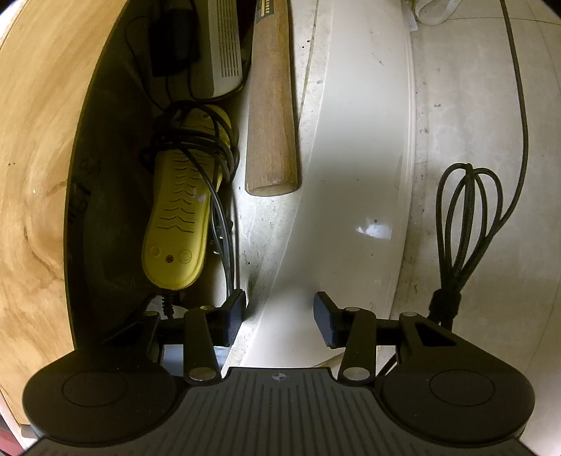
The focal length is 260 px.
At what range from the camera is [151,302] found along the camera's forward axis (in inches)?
6.58

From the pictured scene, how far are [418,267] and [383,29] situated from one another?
0.828 feet

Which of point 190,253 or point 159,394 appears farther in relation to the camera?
point 190,253

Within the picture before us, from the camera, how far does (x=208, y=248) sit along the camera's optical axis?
18.7cm

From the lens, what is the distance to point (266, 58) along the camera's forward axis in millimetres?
140

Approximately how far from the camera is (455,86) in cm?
21.8

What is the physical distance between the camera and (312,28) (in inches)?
5.54

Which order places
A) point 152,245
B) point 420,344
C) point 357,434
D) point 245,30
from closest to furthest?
point 357,434 < point 420,344 < point 152,245 < point 245,30

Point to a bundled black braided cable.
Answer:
[466, 225]

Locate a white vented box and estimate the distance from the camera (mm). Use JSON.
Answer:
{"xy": [224, 46], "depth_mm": 173}

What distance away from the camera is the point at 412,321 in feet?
0.28

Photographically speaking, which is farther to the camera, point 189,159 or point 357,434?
point 189,159

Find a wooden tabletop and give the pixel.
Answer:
[32, 175]

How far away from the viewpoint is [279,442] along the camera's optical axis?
40mm

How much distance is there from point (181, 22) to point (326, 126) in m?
0.15

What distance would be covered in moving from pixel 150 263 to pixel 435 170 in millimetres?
294

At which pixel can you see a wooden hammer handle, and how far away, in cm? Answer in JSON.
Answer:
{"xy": [272, 116], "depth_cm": 13.5}

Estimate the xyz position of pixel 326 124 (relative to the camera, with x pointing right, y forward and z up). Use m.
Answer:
(0.028, 0.141, 0.065)

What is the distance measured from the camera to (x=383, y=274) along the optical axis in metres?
0.23

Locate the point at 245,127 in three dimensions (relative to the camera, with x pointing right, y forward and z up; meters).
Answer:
(-0.026, 0.192, 0.085)

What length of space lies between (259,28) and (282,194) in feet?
0.42
